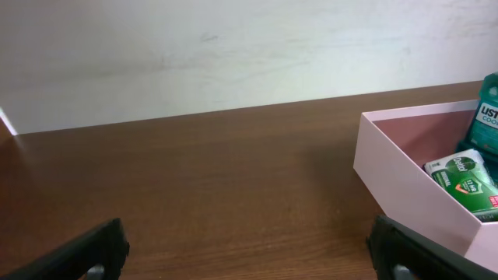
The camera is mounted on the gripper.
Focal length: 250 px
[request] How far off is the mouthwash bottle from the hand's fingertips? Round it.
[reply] approx. 0.39 m
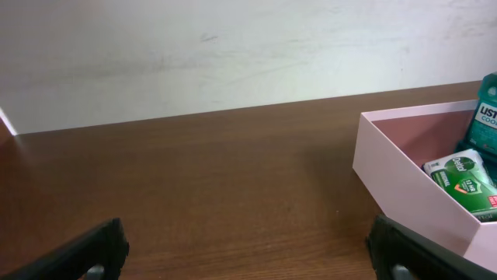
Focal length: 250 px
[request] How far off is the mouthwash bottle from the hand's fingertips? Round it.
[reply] approx. 0.39 m
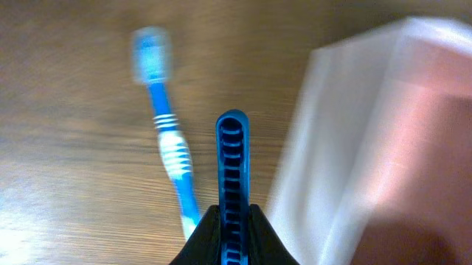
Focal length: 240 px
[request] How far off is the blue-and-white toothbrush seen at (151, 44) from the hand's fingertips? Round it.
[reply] approx. 0.14 m
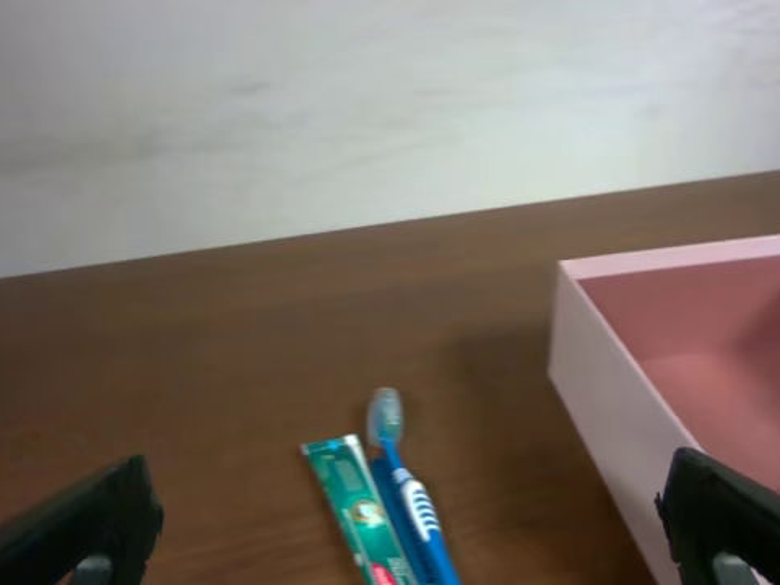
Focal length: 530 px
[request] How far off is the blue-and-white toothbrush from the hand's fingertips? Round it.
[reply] approx. 0.24 m
